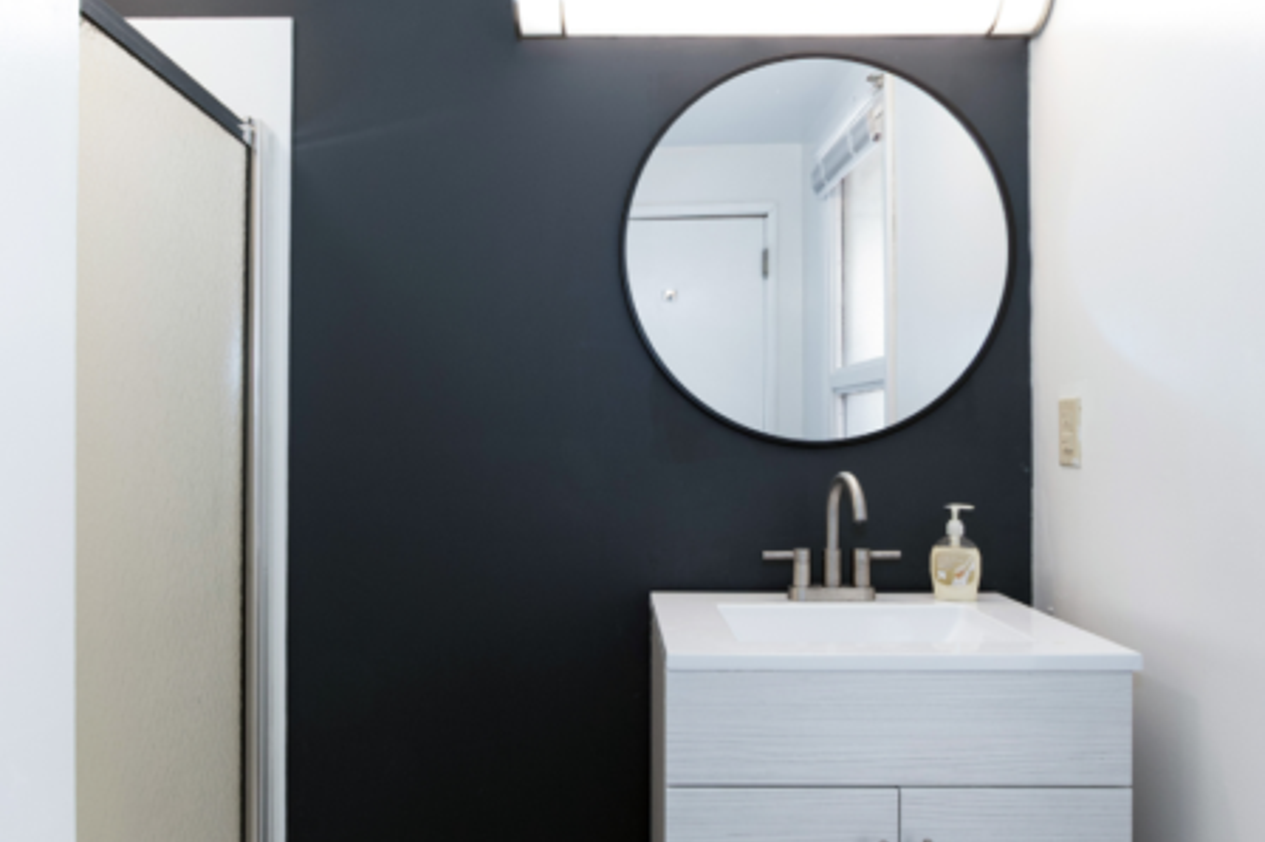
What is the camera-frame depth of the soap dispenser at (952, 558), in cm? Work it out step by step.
Edges: (955, 502), (955, 601)
True size across the view ≈ 14.6 cm
Apparent size = 601 - 502 = 99 px
Focal length ≈ 1110 px
Depth = focal length · true size / apparent size = 1110 · 14.6 / 99 = 163.7 cm
